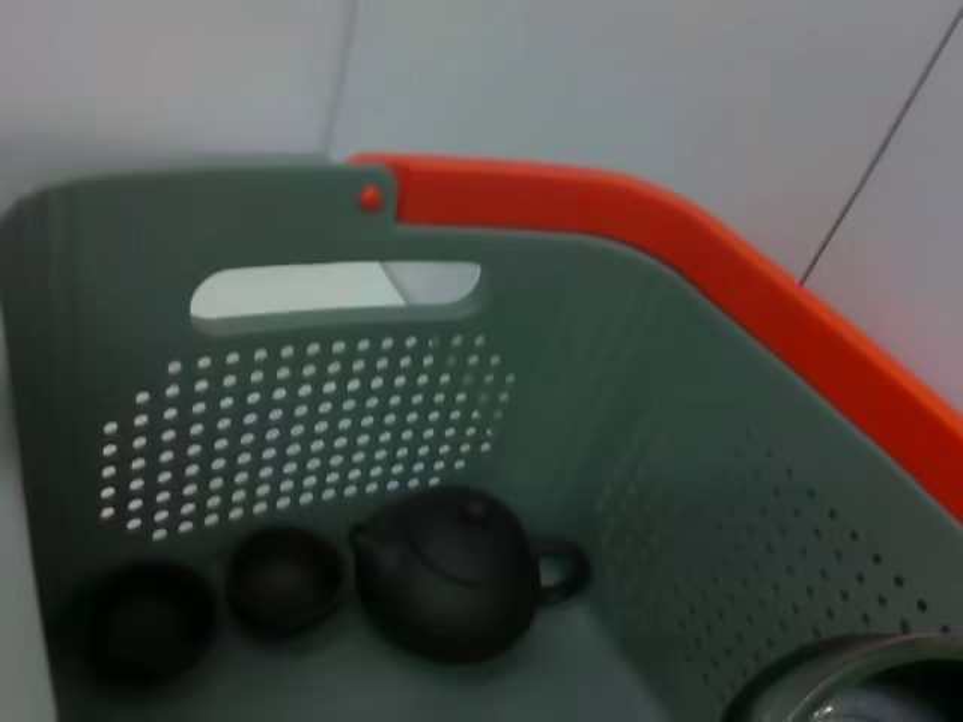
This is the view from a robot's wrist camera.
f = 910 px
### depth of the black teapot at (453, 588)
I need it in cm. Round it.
Roughly 36 cm from the viewpoint.

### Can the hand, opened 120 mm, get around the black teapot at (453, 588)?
yes

